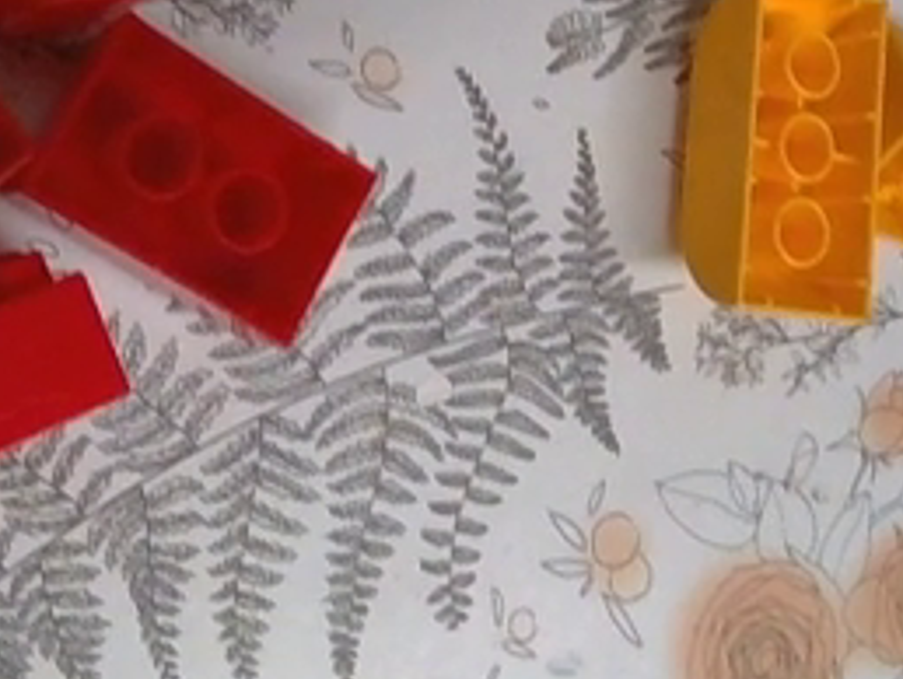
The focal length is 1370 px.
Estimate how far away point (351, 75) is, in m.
0.24
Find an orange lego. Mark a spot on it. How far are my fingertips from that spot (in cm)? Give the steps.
Where the fingertips would meet: at (349, 665), depth ≈ 9.4 cm
Orange lego: at (789, 61), depth ≈ 26.4 cm
Forward = object depth - fingertip depth = 26.4 - 9.4 = 17.0 cm
Right of the fingertips ≈ 8.9 cm
Down from the fingertips ≈ -5.5 cm
Total distance = √(forward² + right² + down²) = √(17.0² + 8.9² + (-5.5)²) = 20.0 cm
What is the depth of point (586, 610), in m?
0.26
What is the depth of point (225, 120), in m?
0.21
